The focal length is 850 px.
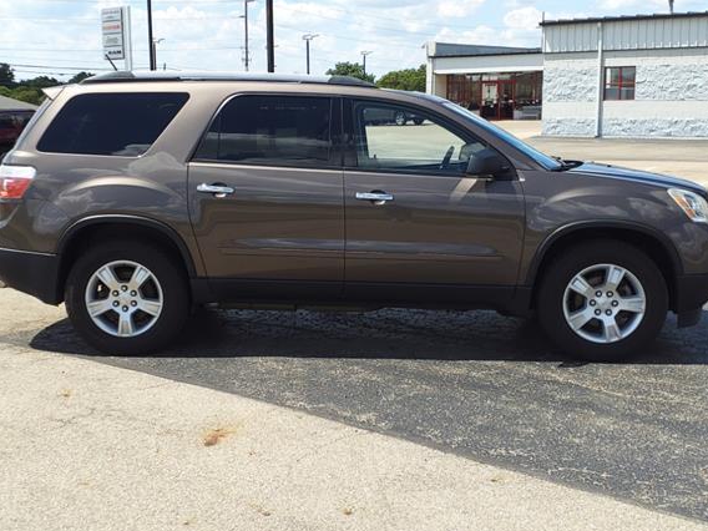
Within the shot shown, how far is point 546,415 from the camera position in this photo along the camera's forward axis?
4.51 meters

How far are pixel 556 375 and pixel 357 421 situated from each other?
4.76 feet

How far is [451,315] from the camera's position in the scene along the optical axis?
677 centimetres

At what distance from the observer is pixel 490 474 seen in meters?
3.81

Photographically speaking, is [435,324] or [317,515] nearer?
[317,515]

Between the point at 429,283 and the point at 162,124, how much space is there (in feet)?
6.76

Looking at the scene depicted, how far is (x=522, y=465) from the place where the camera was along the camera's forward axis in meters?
3.90

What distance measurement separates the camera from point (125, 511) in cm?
353

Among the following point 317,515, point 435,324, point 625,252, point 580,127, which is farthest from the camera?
point 580,127

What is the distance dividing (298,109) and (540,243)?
5.89 ft

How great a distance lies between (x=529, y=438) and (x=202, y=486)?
1.61m

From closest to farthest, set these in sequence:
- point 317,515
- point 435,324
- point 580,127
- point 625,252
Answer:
1. point 317,515
2. point 625,252
3. point 435,324
4. point 580,127

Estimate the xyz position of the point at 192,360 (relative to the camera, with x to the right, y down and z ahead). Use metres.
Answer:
(-1.07, 0.63, 5.61)

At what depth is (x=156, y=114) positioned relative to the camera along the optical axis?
5.68 metres

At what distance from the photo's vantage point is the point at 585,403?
4708mm

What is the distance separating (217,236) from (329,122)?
104 centimetres

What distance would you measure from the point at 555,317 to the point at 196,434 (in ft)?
7.99

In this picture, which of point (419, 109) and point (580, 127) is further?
point (580, 127)

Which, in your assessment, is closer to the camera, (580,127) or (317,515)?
(317,515)

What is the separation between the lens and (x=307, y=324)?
258 inches

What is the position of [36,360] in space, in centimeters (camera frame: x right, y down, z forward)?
(-211, 64, 565)

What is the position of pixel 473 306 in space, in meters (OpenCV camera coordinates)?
(0.78, 0.27, 5.56)

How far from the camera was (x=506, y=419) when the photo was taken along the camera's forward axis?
14.6 feet
